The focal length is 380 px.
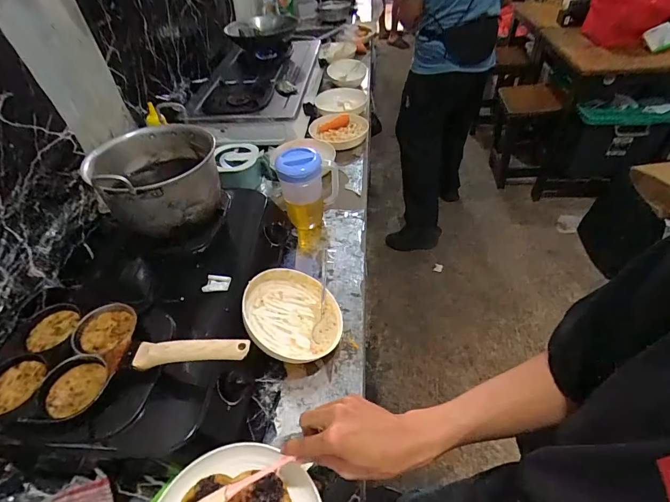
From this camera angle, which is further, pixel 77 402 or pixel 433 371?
pixel 433 371

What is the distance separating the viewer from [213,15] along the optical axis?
128.7 centimetres

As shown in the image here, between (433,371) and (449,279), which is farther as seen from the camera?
(449,279)

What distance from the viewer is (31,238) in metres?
0.657

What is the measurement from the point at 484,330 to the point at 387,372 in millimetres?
444

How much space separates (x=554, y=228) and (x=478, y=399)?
5.814 ft

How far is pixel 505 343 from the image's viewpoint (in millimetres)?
1529

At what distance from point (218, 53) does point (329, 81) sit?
400 mm

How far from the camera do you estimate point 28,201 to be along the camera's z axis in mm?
652

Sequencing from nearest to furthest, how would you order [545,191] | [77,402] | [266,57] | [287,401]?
[77,402]
[287,401]
[266,57]
[545,191]

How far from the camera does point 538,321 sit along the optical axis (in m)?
1.544

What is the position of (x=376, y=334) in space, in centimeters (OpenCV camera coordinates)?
(17.6, 34.9, 159.5)

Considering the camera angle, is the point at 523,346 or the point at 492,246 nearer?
the point at 523,346

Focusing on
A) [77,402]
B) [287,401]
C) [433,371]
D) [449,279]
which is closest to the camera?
[77,402]

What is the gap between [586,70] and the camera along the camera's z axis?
157.4cm

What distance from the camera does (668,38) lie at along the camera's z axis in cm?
154.0

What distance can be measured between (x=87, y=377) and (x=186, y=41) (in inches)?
40.68

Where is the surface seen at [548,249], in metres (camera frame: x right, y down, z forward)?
(0.987, -0.008, 1.756)

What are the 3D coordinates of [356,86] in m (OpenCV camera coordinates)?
(0.079, -0.590, 1.367)

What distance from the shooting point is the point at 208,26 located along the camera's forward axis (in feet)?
4.145

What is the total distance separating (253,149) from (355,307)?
21.42 inches

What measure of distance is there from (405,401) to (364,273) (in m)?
0.798

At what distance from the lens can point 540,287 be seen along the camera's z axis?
1.683 m
